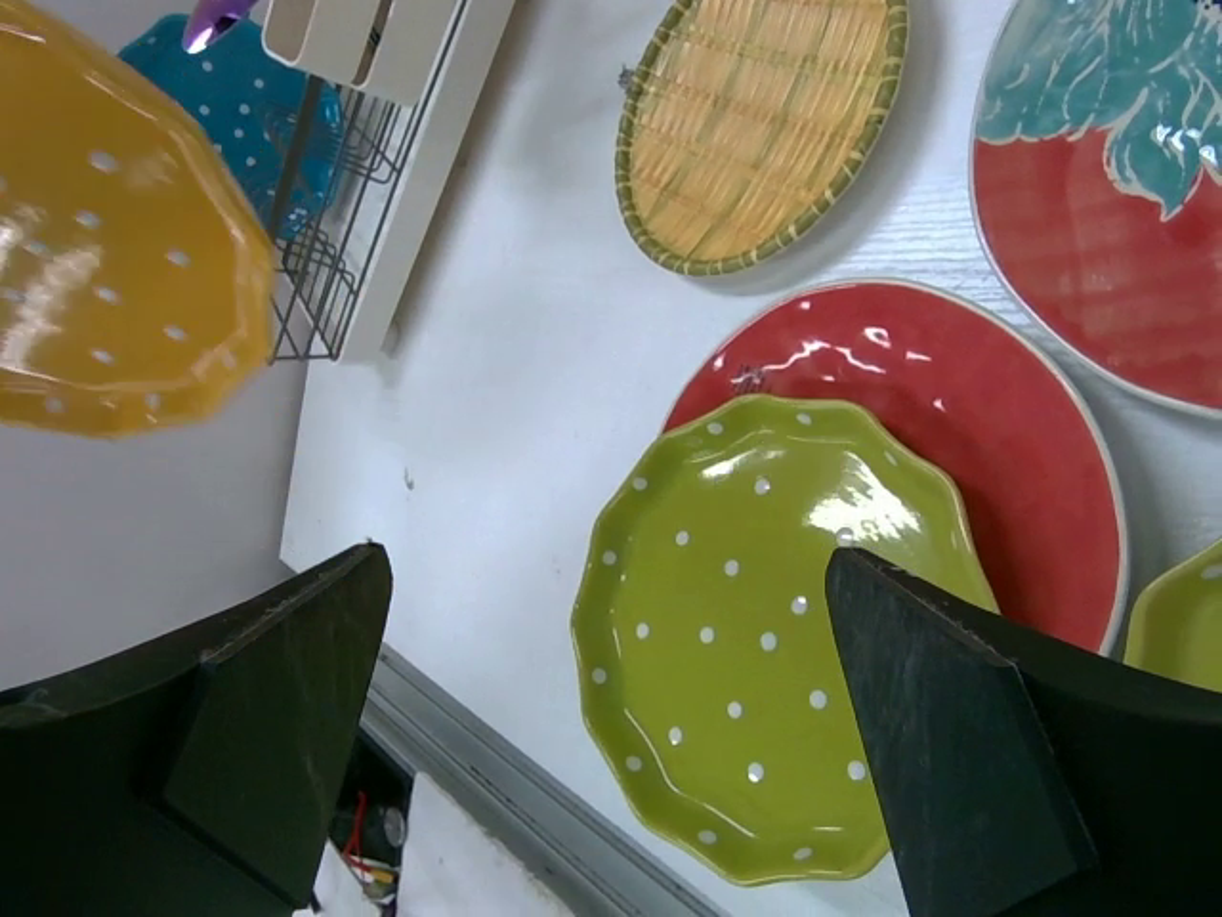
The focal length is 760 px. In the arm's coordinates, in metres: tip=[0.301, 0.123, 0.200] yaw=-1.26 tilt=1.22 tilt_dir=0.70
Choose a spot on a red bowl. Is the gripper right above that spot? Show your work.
Red bowl: at (1011, 459)
Spot straight below the gripper: (987, 581)
Gap right in the picture ≈ 0.019 m
Gap up in the picture ≈ 0.041 m
Picture right, in the arm's axes = (cos(yaw), sin(yaw)) = (cos(-1.26), sin(-1.26)) = (0.306, -0.952)
Picture up, in the arm's axes = (-sin(yaw), cos(yaw)) = (0.952, 0.306)
Move = gap right · picture right + gap up · picture up = 0.019 · (0.306, -0.952) + 0.041 · (0.952, 0.306) = (0.045, -0.006) m
Goal = tip + move = (0.301, 0.123) + (0.045, -0.006) = (0.346, 0.117) m
Distance to move = √(0.045² + (-0.006)²) = 0.045 m
Lined up (within 0.02 m)? 0.045 ≥ 0.02, so no
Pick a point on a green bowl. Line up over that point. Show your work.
Green bowl: at (764, 671)
Spot straight below the gripper: (987, 581)
Gap right in the picture ≈ -0.080 m
Gap up in the picture ≈ -0.035 m
Picture right, in the arm's axes = (cos(yaw), sin(yaw)) = (cos(-1.26), sin(-1.26)) = (0.306, -0.952)
Picture up, in the arm's axes = (-sin(yaw), cos(yaw)) = (0.952, 0.306)
Move = gap right · picture right + gap up · picture up = -0.080 · (0.306, -0.952) + (-0.035) · (0.952, 0.306) = (-0.058, 0.065) m
Goal = tip + move = (0.301, 0.123) + (-0.058, 0.065) = (0.243, 0.188) m
Distance to move = √((-0.058)² + 0.065²) = 0.087 m
Lined up already (within 0.02 m)? 0.087 ≥ 0.02, so no
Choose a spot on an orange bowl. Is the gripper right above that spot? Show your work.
Orange bowl: at (115, 249)
Spot straight below the gripper: (987, 581)
Gap right in the picture ≈ -0.198 m
Gap up in the picture ≈ 0.119 m
Picture right, in the arm's axes = (cos(yaw), sin(yaw)) = (cos(-1.26), sin(-1.26)) = (0.306, -0.952)
Picture up, in the arm's axes = (-sin(yaw), cos(yaw)) = (0.952, 0.306)
Move = gap right · picture right + gap up · picture up = -0.198 · (0.306, -0.952) + 0.119 · (0.952, 0.306) = (0.053, 0.225) m
Goal = tip + move = (0.301, 0.123) + (0.053, 0.225) = (0.354, 0.348) m
Distance to move = √(0.053² + 0.225²) = 0.231 m
Lined up (within 0.02 m)? 0.231 ≥ 0.02, so no
